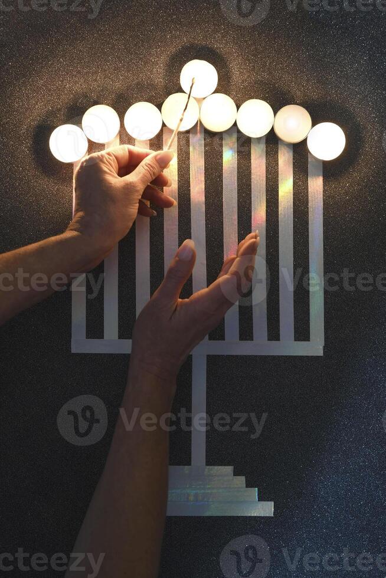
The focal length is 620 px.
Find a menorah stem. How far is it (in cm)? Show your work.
Pixel: (197, 286)
Endpoints: (197, 126), (199, 463)
Size in the image = √((199 − 197)² + (463 − 126)²) = 337 px
Actual size ≈ 33.6 cm
Distance from the camera = focal length × actual size ÷ size in the image = 620 × 33.6 ÷ 337 = 61.8 cm
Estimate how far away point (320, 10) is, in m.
0.623
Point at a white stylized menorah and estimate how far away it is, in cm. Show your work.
Pixel: (198, 475)
Endpoints: (192, 513), (234, 127)
Size in the image = √((234 − 192)² + (513 − 127)²) = 388 px
Actual size ≈ 38.7 cm
Distance from the camera = focal length × actual size ÷ size in the image = 620 × 38.7 ÷ 388 = 61.8 cm
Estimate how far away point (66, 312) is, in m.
0.613
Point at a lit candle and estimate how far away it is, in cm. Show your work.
Pixel: (292, 124)
Endpoints: (284, 141), (301, 106)
Size in the image = √((301 − 284)² + (141 − 106)²) = 39 px
Actual size ≈ 3.8 cm
Distance from the camera = focal length × actual size ÷ size in the image = 620 × 3.8 ÷ 39 = 60.4 cm
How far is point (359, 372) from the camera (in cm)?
61.2
